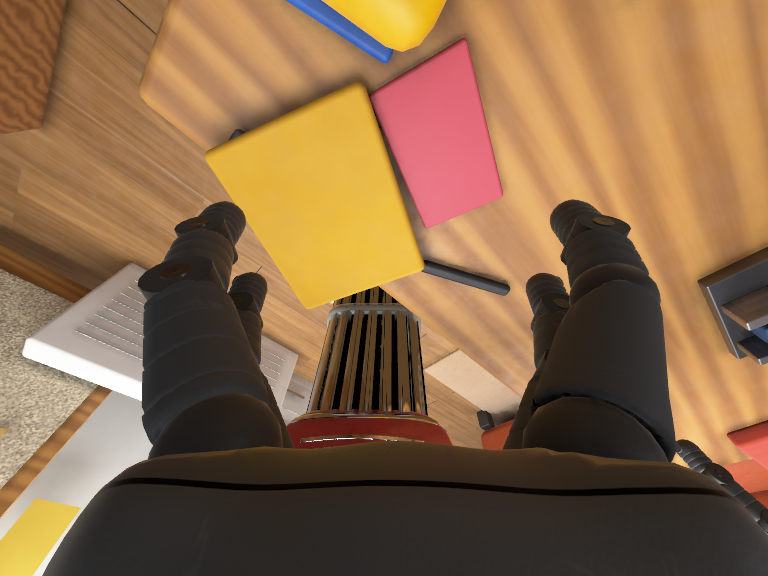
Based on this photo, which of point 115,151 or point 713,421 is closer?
point 713,421

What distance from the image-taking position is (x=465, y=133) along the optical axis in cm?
29.6

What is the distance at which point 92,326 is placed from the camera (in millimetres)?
1097

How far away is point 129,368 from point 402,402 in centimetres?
117.8

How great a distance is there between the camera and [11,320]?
1063 millimetres

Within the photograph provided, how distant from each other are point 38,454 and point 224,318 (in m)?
1.519

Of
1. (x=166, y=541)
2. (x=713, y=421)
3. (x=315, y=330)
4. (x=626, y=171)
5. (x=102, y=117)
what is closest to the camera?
(x=166, y=541)

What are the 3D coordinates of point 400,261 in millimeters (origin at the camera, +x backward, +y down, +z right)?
(-365, -34, 21)

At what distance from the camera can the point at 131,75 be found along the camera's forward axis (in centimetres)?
91.4

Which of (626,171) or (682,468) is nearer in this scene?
(682,468)

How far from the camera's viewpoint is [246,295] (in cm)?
12.7

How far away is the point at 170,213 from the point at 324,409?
117.0cm

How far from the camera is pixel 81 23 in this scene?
840mm

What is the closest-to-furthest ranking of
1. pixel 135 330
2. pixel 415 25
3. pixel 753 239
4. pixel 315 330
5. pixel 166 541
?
pixel 166 541 → pixel 415 25 → pixel 753 239 → pixel 135 330 → pixel 315 330

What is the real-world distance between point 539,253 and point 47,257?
6.750 feet

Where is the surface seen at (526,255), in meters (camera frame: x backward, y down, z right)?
(-0.391, -0.045, 0.197)

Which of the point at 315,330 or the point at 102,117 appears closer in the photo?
the point at 102,117

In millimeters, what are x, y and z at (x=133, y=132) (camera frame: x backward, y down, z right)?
(-1014, -557, -898)

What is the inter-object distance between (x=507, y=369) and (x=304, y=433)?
0.389m

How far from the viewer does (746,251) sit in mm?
380

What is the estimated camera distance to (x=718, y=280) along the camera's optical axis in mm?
390

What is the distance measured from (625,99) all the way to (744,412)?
783 mm

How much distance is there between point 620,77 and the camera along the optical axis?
27.1cm
